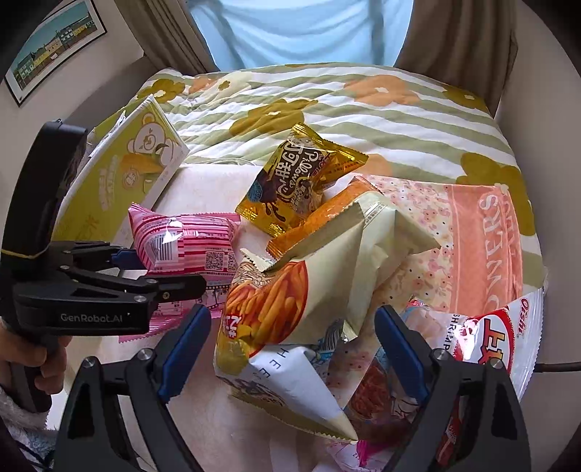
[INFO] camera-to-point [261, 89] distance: 72.5cm
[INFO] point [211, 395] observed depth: 14.9cm
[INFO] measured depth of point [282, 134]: 53.9cm
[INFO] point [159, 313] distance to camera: 12.5cm
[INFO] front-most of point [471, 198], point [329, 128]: Point [471, 198]
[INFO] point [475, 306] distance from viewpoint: 13.1cm
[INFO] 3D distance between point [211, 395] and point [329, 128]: 58.9cm
